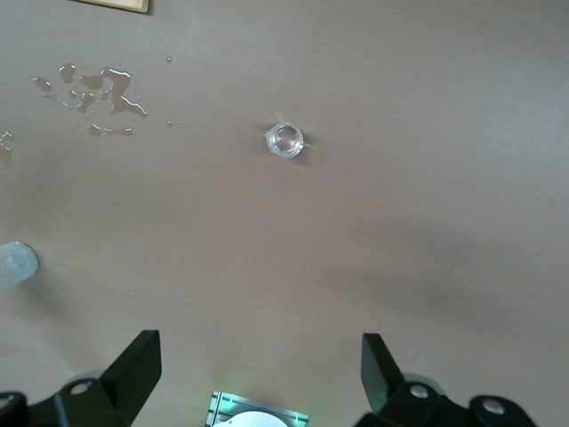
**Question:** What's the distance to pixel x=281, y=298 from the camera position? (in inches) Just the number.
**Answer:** 23.9

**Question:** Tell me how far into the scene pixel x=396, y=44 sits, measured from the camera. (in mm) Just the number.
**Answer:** 481

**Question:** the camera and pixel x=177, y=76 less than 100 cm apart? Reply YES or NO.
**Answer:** YES

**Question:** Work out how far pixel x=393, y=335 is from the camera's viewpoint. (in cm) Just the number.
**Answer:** 61.0

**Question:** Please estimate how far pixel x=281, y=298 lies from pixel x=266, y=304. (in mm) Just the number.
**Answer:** 30

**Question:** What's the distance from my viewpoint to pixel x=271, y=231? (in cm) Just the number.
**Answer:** 57.5

